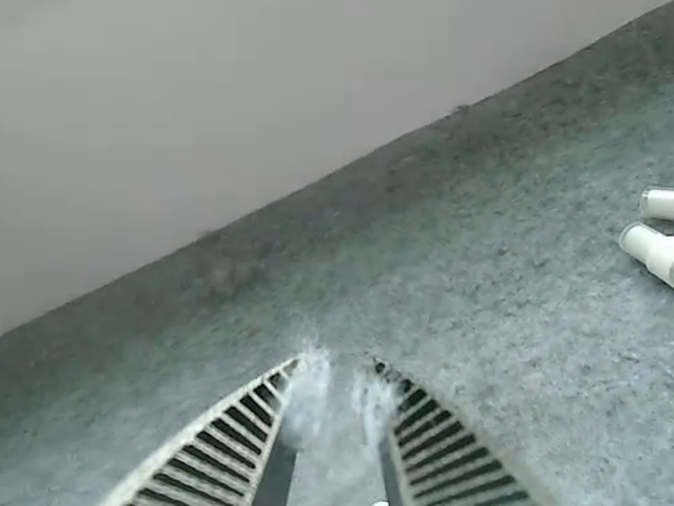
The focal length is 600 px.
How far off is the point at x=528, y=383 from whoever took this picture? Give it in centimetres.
29.8 centimetres
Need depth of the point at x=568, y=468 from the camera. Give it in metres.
0.259 metres
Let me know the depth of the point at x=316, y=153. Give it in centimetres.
51.4 centimetres
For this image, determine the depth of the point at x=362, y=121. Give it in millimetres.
510 millimetres
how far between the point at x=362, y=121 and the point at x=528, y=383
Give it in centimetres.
28.6 centimetres
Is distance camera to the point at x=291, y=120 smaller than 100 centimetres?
yes
